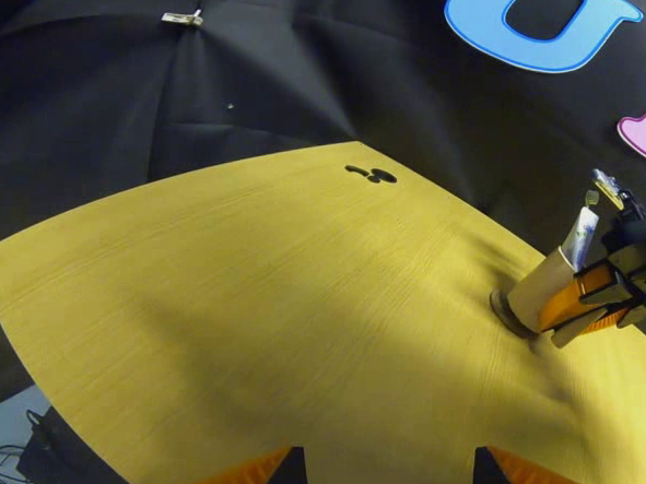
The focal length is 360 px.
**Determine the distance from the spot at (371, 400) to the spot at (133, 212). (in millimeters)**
approximately 287 mm

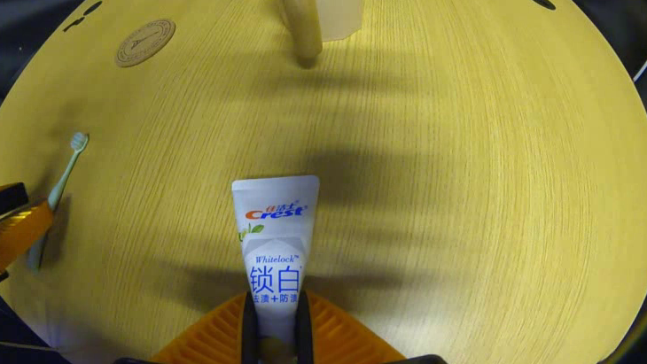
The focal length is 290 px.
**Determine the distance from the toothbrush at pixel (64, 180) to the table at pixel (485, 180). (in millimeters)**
approximately 385 mm

